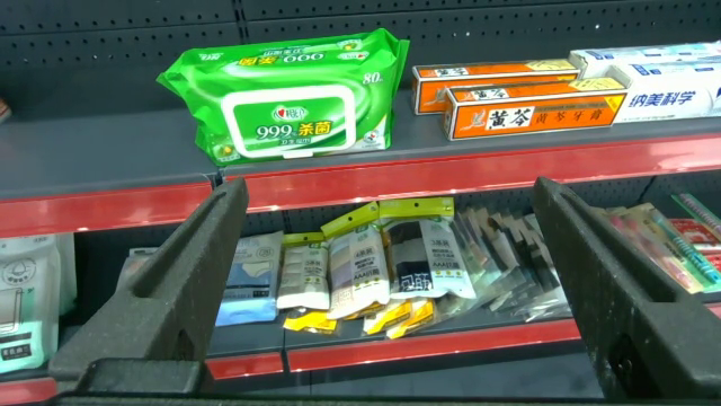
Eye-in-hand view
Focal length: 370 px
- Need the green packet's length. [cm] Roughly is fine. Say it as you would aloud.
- nineteen centimetres
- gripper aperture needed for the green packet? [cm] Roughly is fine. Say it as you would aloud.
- eleven centimetres
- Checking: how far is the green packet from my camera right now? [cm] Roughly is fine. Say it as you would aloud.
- thirty-two centimetres
